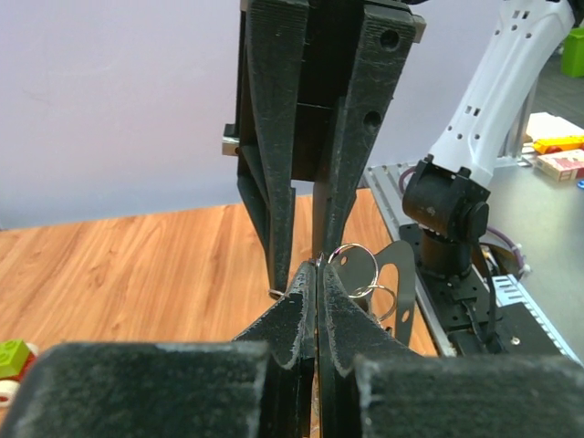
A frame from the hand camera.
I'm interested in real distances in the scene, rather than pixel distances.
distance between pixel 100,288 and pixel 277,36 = 51.8 centimetres
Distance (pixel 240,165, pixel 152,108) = 54.9 centimetres
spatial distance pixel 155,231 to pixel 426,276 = 43.6 centimetres
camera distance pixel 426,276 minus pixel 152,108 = -20.0 centimetres
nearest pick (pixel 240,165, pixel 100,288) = Pixel 240,165
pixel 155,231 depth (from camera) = 66.8 centimetres
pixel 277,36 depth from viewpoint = 14.7 centimetres
